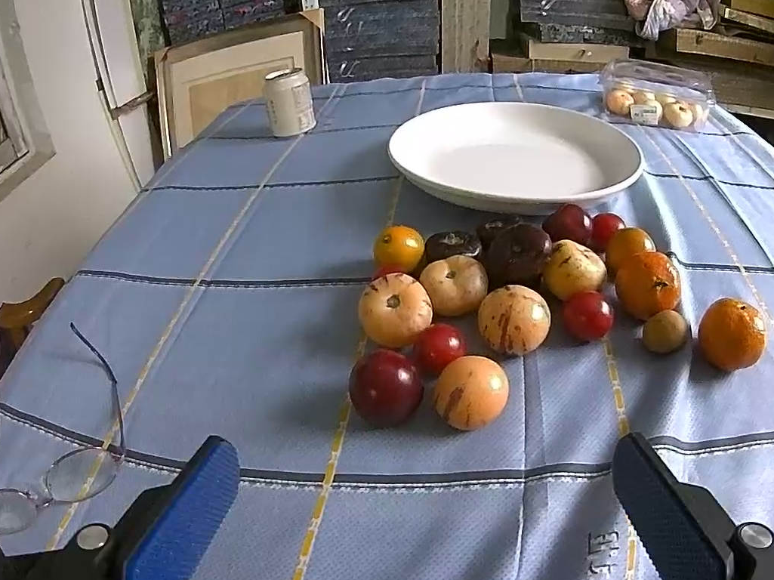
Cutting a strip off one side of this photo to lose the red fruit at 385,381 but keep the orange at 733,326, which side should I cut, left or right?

Left.

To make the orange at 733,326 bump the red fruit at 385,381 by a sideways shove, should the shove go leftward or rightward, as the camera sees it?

Leftward.

